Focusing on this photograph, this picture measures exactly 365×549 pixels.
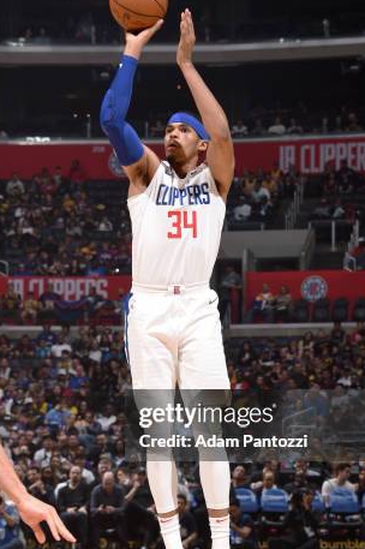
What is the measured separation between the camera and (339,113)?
3945 cm

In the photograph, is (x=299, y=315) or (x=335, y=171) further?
(x=335, y=171)

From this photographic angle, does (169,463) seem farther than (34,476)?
No

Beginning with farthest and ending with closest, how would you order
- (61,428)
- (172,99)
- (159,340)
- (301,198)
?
(172,99) → (301,198) → (61,428) → (159,340)

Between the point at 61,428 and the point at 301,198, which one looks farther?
the point at 301,198

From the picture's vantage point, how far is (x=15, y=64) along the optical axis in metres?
38.1

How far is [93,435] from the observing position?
828 inches

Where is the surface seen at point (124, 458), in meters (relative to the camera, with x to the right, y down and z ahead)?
(-0.91, 2.88, 19.25)

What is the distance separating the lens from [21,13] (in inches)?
1583

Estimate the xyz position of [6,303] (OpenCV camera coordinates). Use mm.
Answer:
(-4174, 684, 29238)

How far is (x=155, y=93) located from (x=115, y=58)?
3.42 m

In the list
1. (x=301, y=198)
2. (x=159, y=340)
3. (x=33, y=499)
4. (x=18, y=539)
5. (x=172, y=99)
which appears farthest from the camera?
(x=172, y=99)

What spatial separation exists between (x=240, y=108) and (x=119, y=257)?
33.3 feet

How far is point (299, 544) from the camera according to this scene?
57.7ft

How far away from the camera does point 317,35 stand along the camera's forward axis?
3686 cm

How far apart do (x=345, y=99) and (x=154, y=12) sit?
109ft

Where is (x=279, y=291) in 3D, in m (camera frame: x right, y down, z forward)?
(2.33, 0.41, 29.75)

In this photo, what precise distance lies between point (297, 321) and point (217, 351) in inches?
837

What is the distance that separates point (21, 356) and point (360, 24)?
16788 mm

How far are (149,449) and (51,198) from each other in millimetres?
27913

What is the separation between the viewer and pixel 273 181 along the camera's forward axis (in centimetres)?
3488

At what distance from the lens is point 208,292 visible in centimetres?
761

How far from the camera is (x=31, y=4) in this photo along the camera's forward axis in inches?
1594
